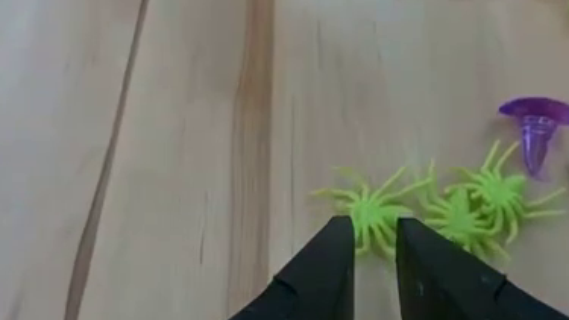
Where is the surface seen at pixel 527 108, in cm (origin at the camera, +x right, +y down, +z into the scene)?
(7.3, -1.5, 14.1)

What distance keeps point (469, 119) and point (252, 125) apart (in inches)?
2.63

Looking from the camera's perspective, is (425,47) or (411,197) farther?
(425,47)

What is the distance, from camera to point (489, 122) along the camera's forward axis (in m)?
0.148

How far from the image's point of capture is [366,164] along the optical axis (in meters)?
0.140

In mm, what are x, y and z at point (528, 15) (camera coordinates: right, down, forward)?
(91, -54, 174)

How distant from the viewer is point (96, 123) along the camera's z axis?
147mm

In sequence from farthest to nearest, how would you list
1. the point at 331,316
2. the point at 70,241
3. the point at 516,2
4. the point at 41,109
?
the point at 516,2
the point at 41,109
the point at 70,241
the point at 331,316

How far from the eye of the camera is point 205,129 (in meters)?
0.146

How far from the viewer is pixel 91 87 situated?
154mm

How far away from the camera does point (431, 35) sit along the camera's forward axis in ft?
0.549

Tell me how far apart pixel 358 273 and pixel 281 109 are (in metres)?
0.055

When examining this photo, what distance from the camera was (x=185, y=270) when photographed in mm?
124

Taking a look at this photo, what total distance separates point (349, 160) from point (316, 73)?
3.4 centimetres

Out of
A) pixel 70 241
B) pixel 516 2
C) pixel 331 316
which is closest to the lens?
pixel 331 316

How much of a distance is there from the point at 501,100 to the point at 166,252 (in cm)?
11.1

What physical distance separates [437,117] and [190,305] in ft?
0.293

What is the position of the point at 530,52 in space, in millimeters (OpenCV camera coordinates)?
(86, -38, 164)

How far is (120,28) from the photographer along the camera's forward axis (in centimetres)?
16.7

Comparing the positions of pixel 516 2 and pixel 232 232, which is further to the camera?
pixel 516 2

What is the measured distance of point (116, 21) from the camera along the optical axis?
16.8 cm

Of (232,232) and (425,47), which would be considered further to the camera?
(425,47)

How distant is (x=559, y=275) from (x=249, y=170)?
0.087m
